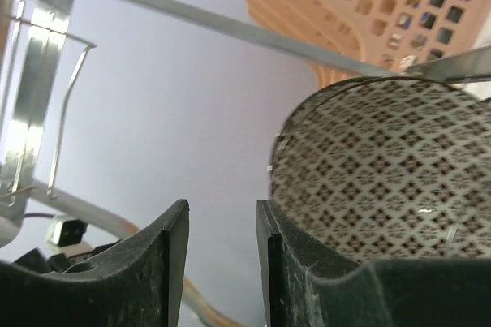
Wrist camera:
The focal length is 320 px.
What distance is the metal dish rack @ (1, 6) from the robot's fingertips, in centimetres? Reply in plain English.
It's 26.2 cm.
